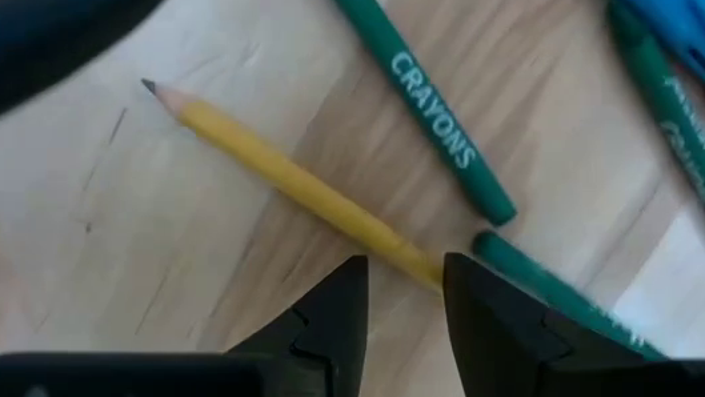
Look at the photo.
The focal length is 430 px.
the point at (237, 331) depth value - 11.1 cm
true distance the point at (237, 331) to the yellow pencil at (287, 176) - 4.2 cm
sensor-to-yellow pencil at (287, 176) distance - 10.4 cm
the point at (232, 99) depth estimate - 10.3 cm
depth of the point at (352, 357) - 7.5 cm
depth at the point at (23, 256) - 10.2 cm
d(the point at (371, 140), the point at (355, 319)) - 4.8 cm
